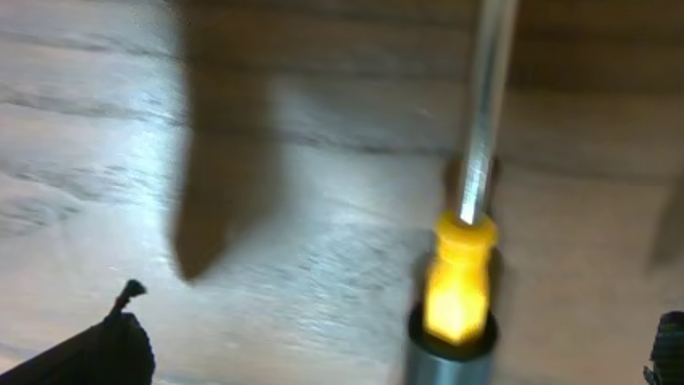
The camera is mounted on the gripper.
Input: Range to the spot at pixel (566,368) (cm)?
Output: Approx. 11.9 centimetres
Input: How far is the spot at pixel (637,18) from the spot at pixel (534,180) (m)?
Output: Approx. 0.032 metres
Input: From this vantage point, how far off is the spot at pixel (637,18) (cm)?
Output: Approx. 7.6 centimetres
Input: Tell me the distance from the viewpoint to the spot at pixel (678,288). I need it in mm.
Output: Approx. 104 millimetres
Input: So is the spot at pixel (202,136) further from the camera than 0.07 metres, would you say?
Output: Yep
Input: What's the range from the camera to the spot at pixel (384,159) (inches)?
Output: Approx. 3.7 inches
